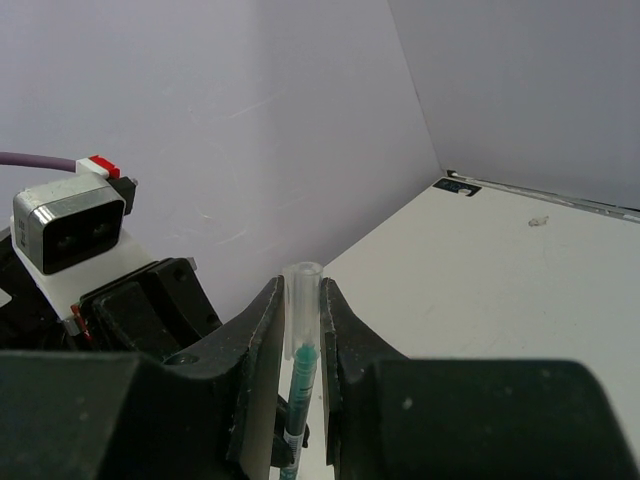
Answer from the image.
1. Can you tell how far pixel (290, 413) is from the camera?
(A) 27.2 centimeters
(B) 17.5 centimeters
(B)
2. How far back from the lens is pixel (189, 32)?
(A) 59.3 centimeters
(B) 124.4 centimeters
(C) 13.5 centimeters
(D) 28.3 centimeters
(A)
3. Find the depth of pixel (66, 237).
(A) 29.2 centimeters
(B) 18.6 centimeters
(B)
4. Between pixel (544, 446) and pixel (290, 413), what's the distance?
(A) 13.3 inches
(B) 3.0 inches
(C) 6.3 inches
(C)
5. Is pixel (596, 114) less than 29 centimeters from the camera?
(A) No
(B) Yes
(A)
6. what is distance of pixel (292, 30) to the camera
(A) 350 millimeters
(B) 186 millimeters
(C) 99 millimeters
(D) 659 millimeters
(D)
